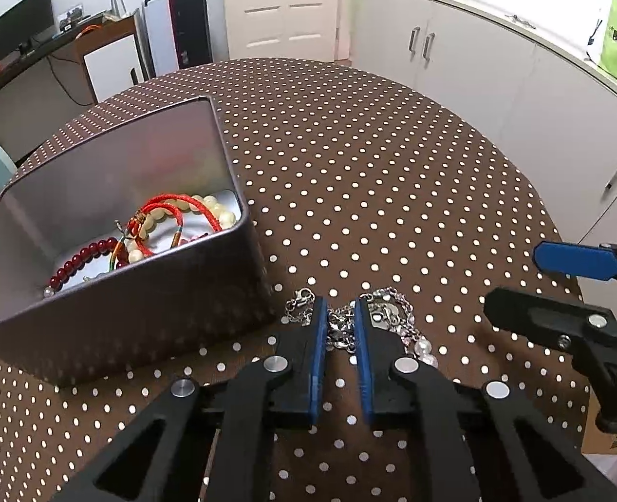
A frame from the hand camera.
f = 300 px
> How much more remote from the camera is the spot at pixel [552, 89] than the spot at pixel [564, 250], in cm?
33.6 centimeters
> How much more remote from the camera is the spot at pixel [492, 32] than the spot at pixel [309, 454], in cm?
42.5 centimeters
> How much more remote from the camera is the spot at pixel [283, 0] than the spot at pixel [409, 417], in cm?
140.1 centimeters
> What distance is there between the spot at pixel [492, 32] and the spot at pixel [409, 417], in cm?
89.9 centimeters
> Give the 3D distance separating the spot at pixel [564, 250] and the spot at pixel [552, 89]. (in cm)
67.7 centimeters
